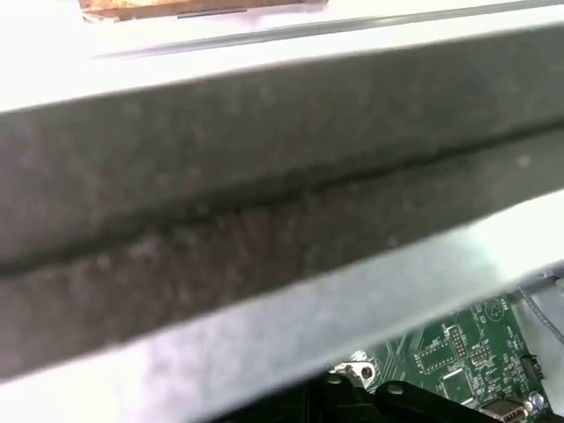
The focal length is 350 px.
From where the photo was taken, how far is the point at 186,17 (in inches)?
8.19

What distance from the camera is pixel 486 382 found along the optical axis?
7.19 inches

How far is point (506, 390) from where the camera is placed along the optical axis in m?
0.184

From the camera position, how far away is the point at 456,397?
17.7cm

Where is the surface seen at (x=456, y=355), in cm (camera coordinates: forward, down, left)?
(18.2, 7.3, -9.2)

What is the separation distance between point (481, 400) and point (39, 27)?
307 mm

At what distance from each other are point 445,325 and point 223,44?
0.205 metres

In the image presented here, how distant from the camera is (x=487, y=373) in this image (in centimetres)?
18.4

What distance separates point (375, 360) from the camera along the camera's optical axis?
0.172 metres

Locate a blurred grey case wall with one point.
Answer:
(263, 203)

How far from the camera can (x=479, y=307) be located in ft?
0.629

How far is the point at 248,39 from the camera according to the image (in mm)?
214

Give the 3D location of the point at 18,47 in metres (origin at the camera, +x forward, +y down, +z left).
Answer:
(0.182, -0.089, 0.139)
